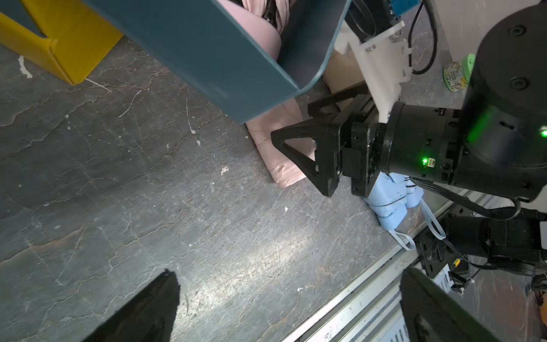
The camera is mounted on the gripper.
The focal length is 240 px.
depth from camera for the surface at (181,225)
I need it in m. 0.254 m.
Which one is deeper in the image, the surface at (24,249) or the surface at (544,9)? The surface at (24,249).
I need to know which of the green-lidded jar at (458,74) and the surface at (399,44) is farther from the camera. The green-lidded jar at (458,74).
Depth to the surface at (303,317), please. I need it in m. 0.308 m.
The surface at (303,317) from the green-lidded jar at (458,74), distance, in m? 0.560 m.
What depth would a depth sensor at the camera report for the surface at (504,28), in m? 0.098 m.
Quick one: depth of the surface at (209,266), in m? 0.263 m.
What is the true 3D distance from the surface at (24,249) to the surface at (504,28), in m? 0.336 m.
